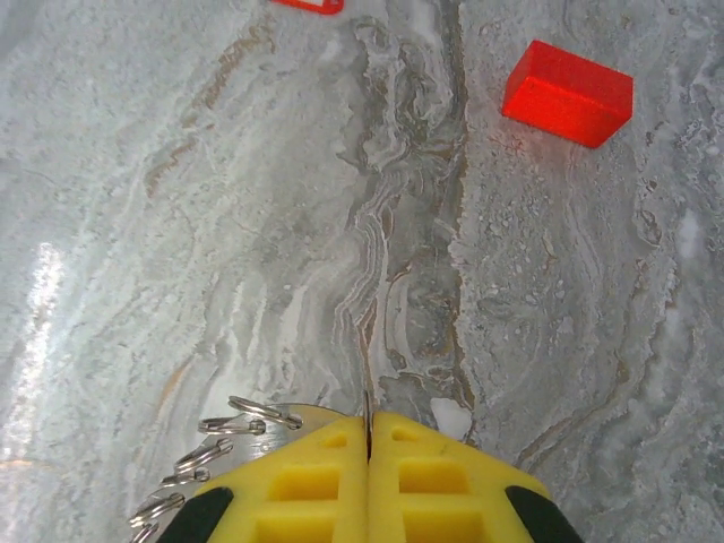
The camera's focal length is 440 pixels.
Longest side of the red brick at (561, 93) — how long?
0.065 metres
